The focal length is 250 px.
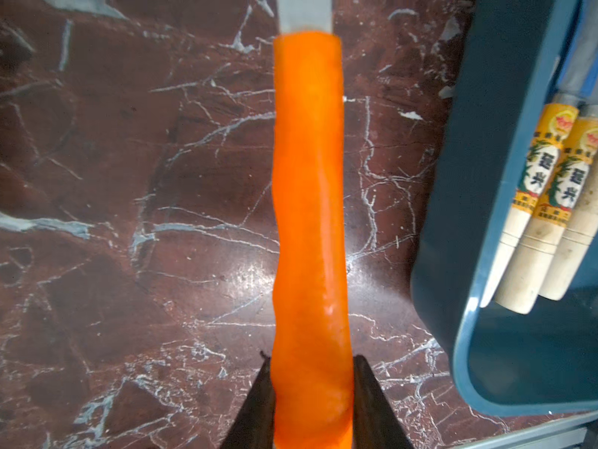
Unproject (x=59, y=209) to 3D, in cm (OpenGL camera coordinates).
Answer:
(-12.8, 0.8, -14.3)

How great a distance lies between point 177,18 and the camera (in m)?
0.127

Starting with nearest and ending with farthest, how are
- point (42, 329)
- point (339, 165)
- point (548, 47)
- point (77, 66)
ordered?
1. point (339, 165)
2. point (548, 47)
3. point (77, 66)
4. point (42, 329)

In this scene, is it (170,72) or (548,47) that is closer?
(548,47)

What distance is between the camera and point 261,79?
13.9cm

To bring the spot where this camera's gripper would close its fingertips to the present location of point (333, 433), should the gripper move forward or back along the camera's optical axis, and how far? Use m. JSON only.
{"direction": "back", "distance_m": 0.020}

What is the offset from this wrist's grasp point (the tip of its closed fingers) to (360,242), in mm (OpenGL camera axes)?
(37, 39, -78)

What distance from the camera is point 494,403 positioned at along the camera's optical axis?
0.418 feet

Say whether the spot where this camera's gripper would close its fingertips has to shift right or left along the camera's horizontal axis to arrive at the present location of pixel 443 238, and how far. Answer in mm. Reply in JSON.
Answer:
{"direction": "right", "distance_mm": 75}

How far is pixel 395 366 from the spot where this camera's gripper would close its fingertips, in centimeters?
15.0

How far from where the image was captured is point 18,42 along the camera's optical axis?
4.83 inches

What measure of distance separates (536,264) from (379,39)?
0.565 ft

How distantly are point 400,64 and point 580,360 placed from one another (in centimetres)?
23.0

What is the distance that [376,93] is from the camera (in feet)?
0.489

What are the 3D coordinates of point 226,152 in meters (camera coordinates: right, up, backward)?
(-0.041, 0.038, -0.147)

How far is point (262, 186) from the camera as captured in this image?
15.4cm

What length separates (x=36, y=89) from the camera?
12.8cm

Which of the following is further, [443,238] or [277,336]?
[443,238]

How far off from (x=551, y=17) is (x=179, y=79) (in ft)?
0.518

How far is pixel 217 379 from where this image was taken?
18.6cm

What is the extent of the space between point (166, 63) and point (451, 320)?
0.186 m

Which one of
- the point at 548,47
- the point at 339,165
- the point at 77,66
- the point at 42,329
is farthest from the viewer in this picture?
the point at 42,329

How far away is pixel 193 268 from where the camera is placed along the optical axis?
0.531 ft

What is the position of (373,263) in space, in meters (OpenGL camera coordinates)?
(0.055, -0.026, -0.179)

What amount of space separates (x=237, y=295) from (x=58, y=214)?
0.105 m

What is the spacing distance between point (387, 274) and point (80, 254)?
0.193 metres

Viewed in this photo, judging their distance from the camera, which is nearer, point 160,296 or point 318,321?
point 318,321
